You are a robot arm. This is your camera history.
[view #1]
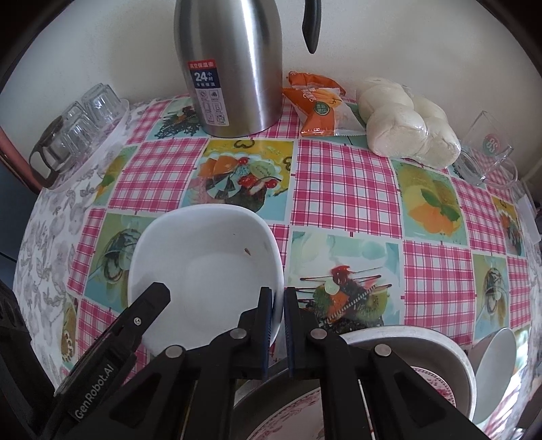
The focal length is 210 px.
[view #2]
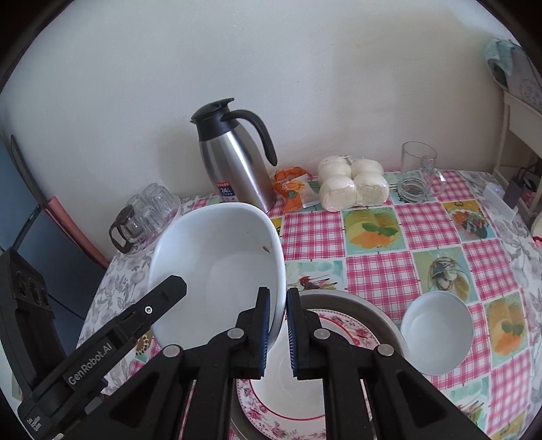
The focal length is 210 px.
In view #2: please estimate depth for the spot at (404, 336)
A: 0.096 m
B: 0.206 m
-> B
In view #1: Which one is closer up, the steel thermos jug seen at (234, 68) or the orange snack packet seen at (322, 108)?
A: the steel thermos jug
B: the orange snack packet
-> A
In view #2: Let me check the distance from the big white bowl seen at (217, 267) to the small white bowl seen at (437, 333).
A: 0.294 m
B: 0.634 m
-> A
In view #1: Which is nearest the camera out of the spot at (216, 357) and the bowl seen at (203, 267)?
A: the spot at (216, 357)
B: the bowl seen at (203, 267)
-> A
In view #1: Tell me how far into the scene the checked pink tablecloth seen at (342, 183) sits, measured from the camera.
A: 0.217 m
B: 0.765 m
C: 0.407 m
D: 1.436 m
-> A
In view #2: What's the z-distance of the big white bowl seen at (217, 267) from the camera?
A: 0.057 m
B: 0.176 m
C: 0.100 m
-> B
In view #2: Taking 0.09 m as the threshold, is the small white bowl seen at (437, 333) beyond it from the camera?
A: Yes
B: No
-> A
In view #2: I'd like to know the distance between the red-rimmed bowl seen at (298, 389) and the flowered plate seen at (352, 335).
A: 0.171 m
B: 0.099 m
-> B
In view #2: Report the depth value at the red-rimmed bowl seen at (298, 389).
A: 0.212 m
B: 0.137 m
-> A
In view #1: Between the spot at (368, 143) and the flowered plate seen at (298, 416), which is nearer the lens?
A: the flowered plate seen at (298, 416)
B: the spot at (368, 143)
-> A
